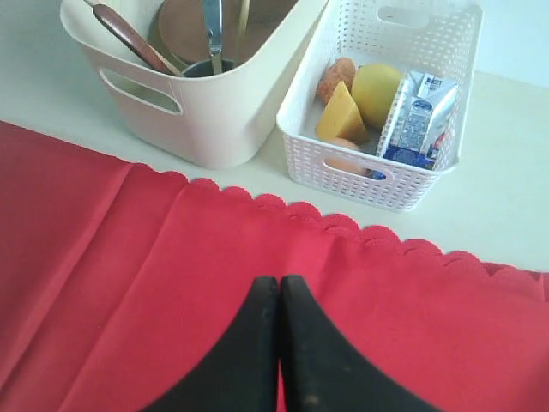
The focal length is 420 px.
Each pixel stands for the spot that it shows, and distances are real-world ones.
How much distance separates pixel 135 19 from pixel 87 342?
316mm

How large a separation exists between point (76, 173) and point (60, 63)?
187mm

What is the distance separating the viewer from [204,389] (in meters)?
0.07

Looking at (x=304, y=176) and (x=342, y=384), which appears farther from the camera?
(x=304, y=176)

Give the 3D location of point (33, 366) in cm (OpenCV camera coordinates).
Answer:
(-18.8, 13.9, 33.5)

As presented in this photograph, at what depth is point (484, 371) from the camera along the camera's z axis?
1.066 ft

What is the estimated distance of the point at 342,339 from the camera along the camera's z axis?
0.08 m

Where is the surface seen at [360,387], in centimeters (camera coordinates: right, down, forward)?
(1.4, 3.1, 6.6)

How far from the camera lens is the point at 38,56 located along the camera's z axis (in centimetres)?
54.6

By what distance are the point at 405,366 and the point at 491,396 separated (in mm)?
64

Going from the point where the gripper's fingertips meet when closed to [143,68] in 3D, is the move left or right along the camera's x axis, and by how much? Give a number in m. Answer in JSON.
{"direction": "left", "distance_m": 0.101}

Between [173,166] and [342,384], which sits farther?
[173,166]

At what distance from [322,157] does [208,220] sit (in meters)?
0.12

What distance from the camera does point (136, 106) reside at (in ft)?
1.26

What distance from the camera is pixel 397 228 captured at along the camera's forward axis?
0.41 meters

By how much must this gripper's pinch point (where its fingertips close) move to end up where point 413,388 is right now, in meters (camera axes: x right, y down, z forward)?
(0.103, 0.115, 0.198)

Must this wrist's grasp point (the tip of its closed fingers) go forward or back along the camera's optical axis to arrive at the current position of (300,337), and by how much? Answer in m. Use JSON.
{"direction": "back", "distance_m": 0.036}

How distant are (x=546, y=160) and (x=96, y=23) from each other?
0.46 meters

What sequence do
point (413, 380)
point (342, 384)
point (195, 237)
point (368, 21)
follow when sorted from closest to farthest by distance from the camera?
point (342, 384)
point (413, 380)
point (195, 237)
point (368, 21)

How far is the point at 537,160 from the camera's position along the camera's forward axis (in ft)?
1.45

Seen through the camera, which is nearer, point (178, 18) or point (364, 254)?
point (364, 254)

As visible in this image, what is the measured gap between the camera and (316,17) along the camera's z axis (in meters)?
0.43

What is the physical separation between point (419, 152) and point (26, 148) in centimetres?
40.1

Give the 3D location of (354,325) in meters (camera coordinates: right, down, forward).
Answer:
(0.065, 0.109, 0.338)

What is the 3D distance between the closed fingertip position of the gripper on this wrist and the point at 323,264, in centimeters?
25.1

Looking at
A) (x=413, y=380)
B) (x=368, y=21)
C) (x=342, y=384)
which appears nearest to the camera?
(x=342, y=384)

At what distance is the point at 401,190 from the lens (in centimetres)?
37.6
